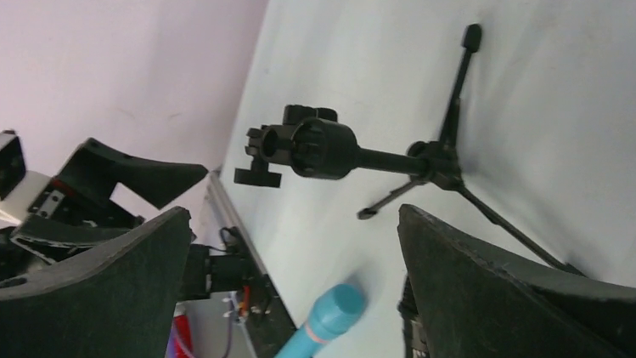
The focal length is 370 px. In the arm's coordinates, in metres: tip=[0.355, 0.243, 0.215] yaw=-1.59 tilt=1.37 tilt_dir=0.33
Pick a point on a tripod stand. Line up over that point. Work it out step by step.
Tripod stand: pixel (312, 144)
Going straight down, the gripper lands at: (548, 234)
Error right in the image ≈ -0.008 m
Error up in the image ≈ 0.034 m
Image right, in the arm's axes = (cos(yaw), sin(yaw)) = (cos(-1.59), sin(-1.59)) = (-0.019, -1.000)
Image up, in the arm's axes = (-sin(yaw), cos(yaw)) = (1.000, -0.019)
Move = error right × image right + error up × image up = -0.008 × (-0.019, -1.000) + 0.034 × (1.000, -0.019) = (0.034, 0.007) m
New position = tip + move = (0.355, 0.243) + (0.034, 0.007) = (0.389, 0.250) m
Distance to move = √(0.034² + 0.007²) = 0.035 m
Lined up before moving (within 0.02 m)? 0.035 ≥ 0.02, so no
